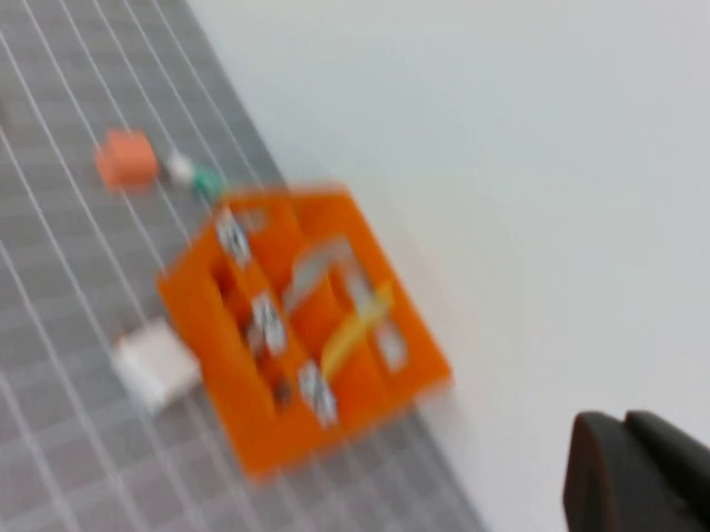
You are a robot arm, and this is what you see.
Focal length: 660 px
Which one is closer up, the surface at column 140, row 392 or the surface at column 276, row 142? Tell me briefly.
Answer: Pretty sure it's the surface at column 140, row 392.
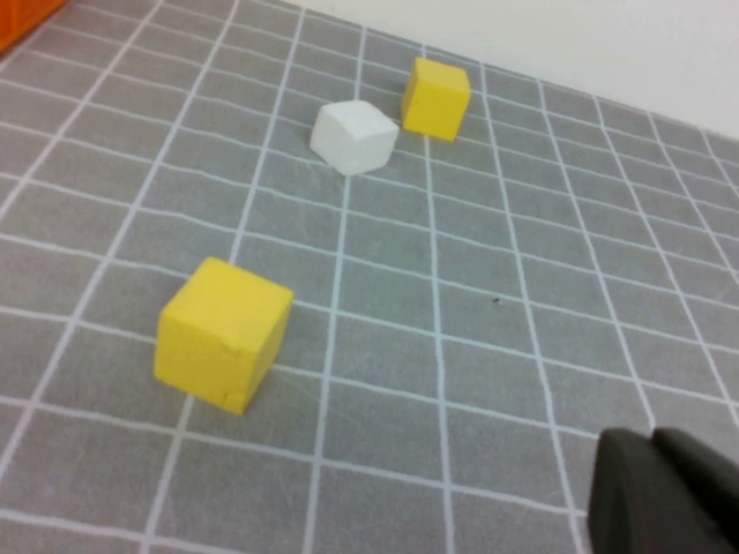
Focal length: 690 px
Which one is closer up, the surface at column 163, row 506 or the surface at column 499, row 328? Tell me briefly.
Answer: Pretty sure it's the surface at column 163, row 506.
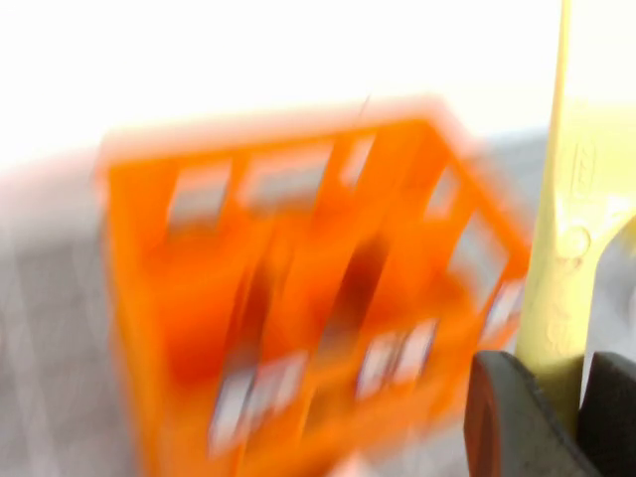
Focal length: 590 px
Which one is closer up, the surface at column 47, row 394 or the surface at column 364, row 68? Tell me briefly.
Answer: Pretty sure it's the surface at column 47, row 394.
